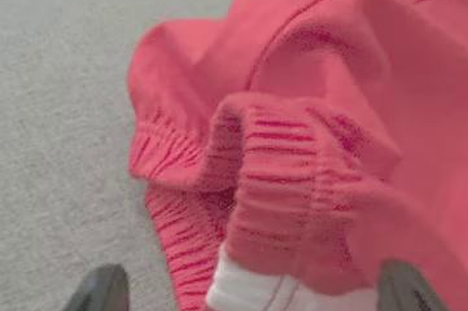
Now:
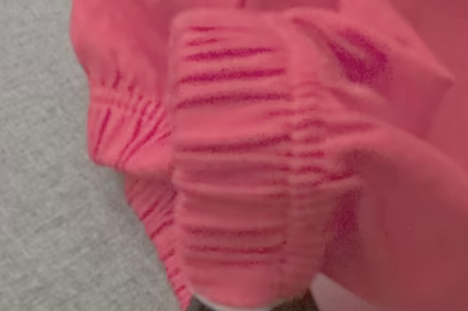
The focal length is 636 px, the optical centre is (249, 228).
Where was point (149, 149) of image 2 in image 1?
[176, 168]
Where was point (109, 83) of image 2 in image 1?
[151, 118]
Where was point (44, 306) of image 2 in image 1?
[81, 276]
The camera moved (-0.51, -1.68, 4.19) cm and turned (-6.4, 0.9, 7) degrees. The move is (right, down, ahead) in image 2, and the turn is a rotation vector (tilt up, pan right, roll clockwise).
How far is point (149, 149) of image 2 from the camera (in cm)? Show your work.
Same point in image 1: (176, 168)
Lens distortion: small
Without the rotation = (176, 168) rotated by (6.4, -0.9, -7) degrees = (153, 105)
Shift in y = 105 − 149 = -44 px
Pixels from centre = 105 − 228 = -123 px
Depth = (focal length × move down − pixels from centre × move ahead) ÷ shift = (636 × (-1.68) − (-123) × 4.19) ÷ (-44) = (-1068.48 − (-515.37)) ÷ (-44) = -553.11 ÷ (-44) = 12.6 cm
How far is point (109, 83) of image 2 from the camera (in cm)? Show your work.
Same point in image 1: (151, 118)
Lens distortion: small
Without the rotation = (151, 118) rotated by (6.4, -0.9, -7) degrees = (121, 57)
Shift in y = 57 − 83 = -26 px
Pixels from centre = 57 − 228 = -171 px
Depth = (focal length × move down − pixels from centre × move ahead) ÷ shift = (636 × (-1.68) − (-171) × 4.19) ÷ (-26) = (-1068.48 − (-716.49)) ÷ (-26) = -351.99 ÷ (-26) = 13.5 cm
